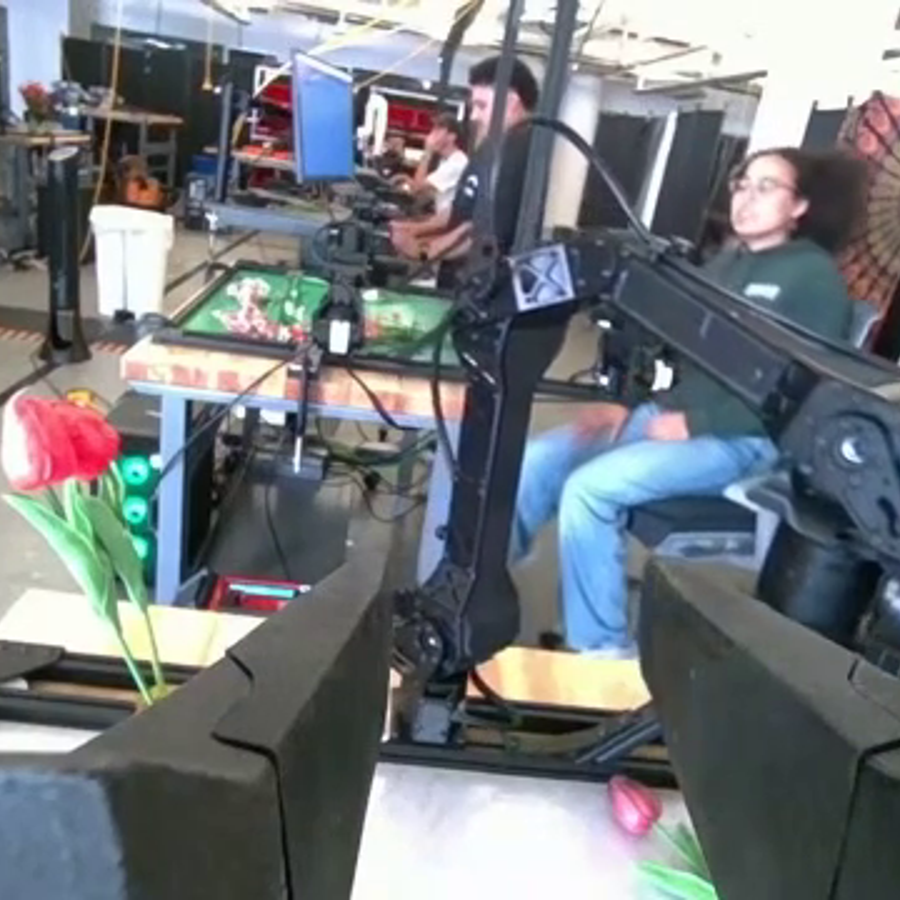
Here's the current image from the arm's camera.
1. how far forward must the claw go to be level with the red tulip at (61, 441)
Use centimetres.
29.7 cm
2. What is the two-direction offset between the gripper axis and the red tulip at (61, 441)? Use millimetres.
213 mm to the left, then 79 mm down
